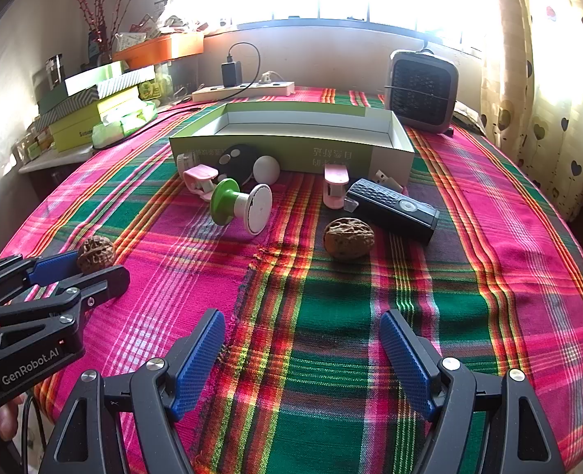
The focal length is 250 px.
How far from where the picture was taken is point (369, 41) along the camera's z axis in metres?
0.514

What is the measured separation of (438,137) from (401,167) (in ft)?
0.712

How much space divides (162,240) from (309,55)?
682 mm

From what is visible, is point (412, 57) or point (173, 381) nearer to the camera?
point (173, 381)

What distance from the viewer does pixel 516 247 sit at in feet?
0.484

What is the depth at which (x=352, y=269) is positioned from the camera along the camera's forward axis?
0.465ft

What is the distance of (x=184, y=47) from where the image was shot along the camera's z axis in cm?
51.0

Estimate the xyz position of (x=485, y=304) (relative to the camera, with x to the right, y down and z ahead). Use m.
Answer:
(0.117, 0.039, 0.115)

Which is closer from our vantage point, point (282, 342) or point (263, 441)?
point (263, 441)

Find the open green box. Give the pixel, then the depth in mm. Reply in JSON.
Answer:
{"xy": [294, 153], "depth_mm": 212}

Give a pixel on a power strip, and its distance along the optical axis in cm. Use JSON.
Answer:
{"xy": [248, 91], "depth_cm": 51.2}

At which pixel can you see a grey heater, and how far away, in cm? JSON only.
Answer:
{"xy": [421, 90], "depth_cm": 29.9}

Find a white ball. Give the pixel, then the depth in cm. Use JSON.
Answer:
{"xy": [266, 168], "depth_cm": 20.0}

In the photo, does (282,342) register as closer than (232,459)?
No

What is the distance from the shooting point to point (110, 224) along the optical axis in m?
0.186

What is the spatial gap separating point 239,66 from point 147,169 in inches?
16.71

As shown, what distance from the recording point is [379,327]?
0.357ft

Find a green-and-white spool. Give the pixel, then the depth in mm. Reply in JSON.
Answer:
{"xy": [241, 206], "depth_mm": 154}

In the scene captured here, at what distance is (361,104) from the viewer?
1.504 ft

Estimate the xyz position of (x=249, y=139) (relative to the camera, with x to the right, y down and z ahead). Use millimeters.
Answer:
(-38, -87, 212)

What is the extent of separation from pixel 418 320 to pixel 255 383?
0.284 feet

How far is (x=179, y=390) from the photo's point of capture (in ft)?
0.200
